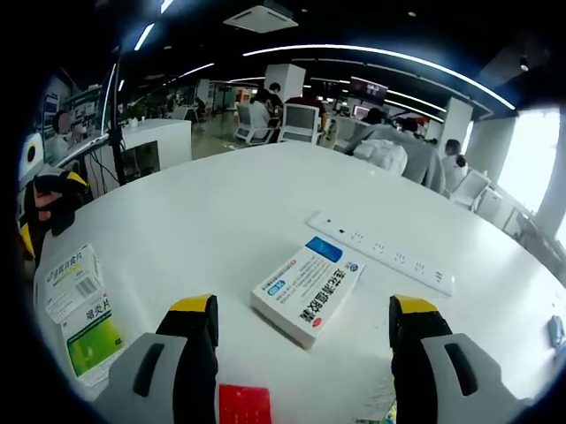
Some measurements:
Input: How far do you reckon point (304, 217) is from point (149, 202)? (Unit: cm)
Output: It comes to 33cm.
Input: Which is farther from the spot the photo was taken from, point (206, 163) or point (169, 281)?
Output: That would be point (206, 163).
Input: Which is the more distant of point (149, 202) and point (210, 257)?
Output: It would be point (149, 202).
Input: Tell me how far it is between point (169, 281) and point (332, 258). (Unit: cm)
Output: Around 21cm, point to point.
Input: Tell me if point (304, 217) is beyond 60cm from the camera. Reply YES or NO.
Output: NO
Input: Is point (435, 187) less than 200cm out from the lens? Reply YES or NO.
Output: YES
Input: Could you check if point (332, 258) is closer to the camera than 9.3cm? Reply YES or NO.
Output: NO
